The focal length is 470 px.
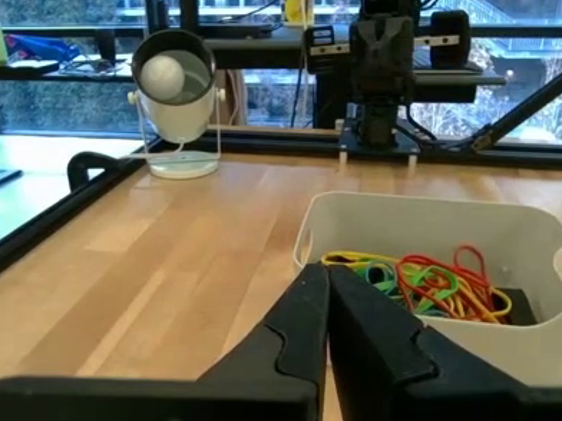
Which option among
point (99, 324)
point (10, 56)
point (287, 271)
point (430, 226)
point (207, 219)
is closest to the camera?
point (99, 324)

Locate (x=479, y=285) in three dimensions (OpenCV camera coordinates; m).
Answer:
(0.155, 0.059, 0.367)

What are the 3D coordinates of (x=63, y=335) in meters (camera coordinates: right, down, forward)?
(-0.169, 0.097, 0.355)

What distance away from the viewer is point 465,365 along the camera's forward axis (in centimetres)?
6.2

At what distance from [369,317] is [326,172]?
0.625 m

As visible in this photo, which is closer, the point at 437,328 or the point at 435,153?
the point at 437,328

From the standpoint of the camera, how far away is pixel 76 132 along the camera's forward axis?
3.901m

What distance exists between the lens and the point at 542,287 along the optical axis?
14.40 inches

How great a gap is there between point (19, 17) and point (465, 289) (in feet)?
12.536

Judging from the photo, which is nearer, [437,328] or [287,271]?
[437,328]

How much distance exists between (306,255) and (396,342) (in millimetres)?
308

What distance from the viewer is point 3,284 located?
417mm

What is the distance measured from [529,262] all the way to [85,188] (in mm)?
510

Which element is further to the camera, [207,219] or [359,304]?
[207,219]

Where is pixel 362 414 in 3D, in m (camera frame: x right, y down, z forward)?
(0.013, 0.034, 0.078)

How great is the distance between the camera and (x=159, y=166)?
27.06 inches

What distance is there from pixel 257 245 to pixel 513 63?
10.267ft

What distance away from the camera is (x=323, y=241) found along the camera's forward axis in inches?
16.15

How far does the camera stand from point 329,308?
0.086 m

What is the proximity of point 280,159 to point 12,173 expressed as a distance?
3337mm

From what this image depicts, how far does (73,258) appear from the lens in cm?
46.2

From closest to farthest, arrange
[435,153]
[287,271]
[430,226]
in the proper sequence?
[430,226] → [287,271] → [435,153]

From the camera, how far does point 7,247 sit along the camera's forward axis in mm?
457
